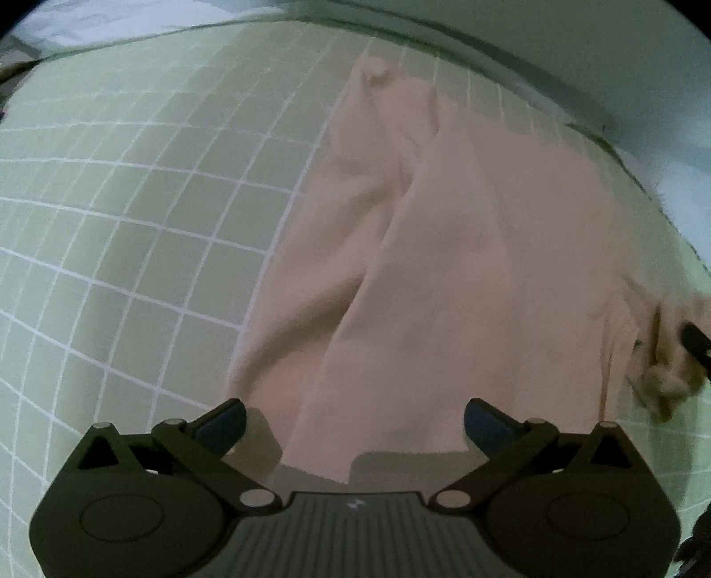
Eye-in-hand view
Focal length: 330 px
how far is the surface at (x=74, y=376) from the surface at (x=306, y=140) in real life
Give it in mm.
Roughly 221 millimeters.
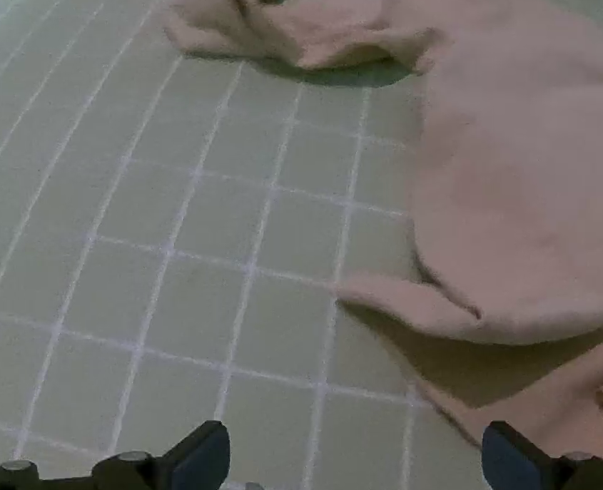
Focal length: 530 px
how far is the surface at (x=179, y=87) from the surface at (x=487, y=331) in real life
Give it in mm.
Roughly 204 millimeters.
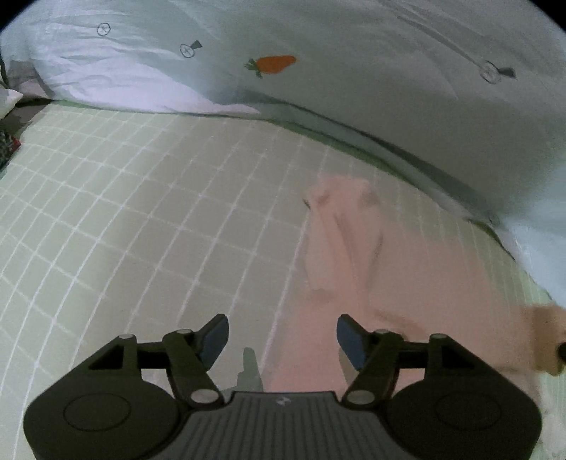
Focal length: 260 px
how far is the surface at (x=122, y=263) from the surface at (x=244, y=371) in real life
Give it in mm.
Roughly 153 millimeters.
